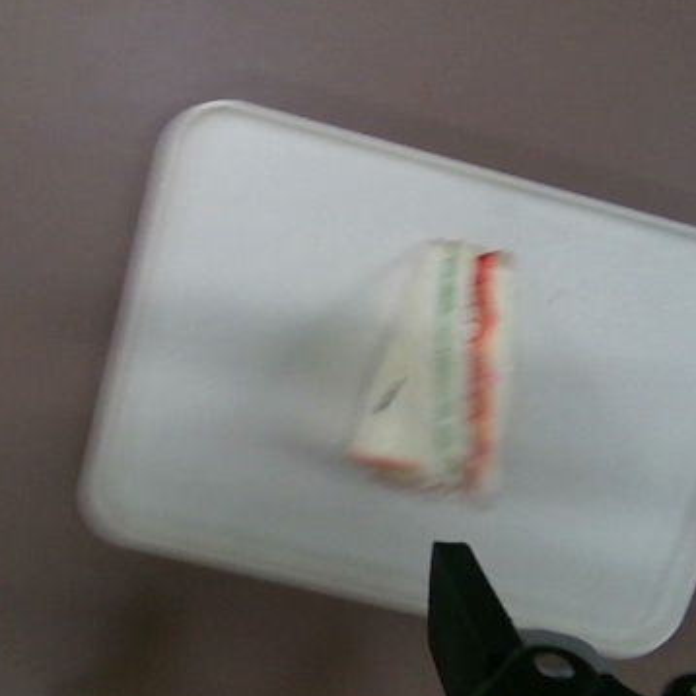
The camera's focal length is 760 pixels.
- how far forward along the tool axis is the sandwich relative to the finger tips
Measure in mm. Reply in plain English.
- Estimated 278 mm.
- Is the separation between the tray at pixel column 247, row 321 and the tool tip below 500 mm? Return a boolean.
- True
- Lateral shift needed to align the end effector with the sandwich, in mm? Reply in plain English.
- 114 mm right, roughly.
